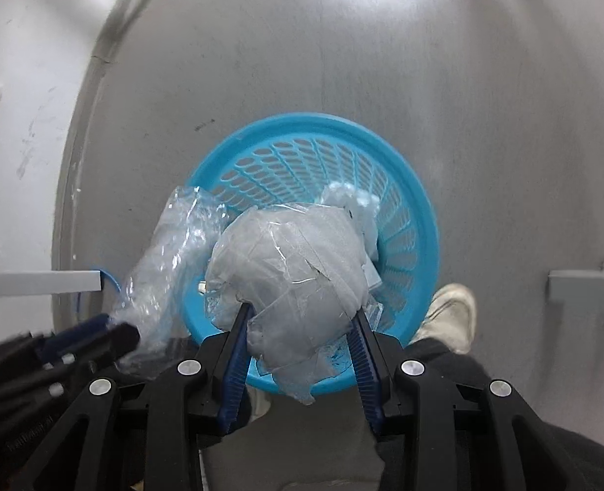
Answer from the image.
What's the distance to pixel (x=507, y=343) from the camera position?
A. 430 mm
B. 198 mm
A. 430 mm
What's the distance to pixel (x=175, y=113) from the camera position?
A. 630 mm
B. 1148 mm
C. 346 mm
A. 630 mm
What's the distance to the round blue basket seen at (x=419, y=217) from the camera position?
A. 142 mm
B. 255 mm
B. 255 mm
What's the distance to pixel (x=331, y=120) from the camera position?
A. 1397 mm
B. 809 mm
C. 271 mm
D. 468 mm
C. 271 mm
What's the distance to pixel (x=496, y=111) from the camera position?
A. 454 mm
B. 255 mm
A. 454 mm
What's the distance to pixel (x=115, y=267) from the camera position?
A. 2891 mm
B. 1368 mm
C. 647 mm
C. 647 mm
